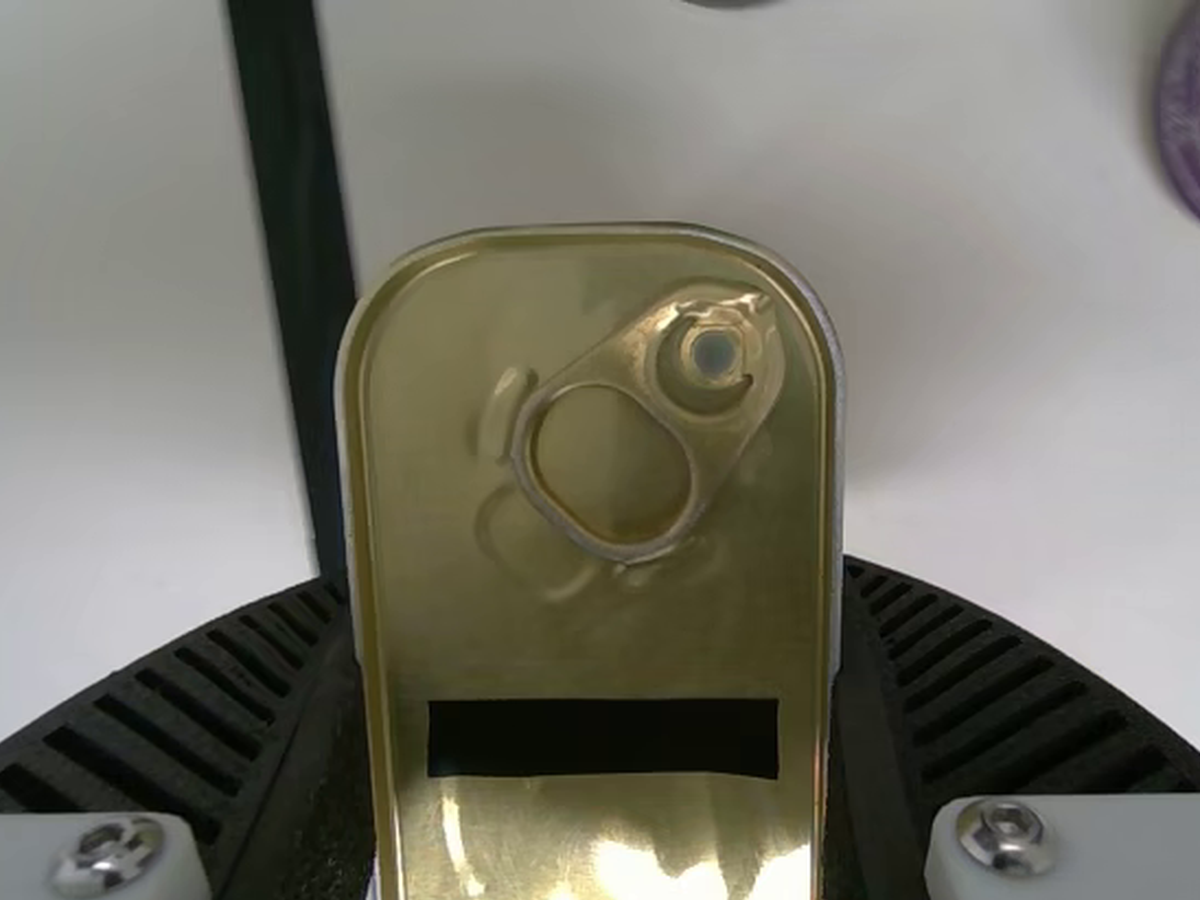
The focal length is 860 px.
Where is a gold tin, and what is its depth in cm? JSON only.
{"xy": [590, 414], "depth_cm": 8.9}
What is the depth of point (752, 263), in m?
0.088
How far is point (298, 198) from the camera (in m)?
0.171
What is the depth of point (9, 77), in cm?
17.0
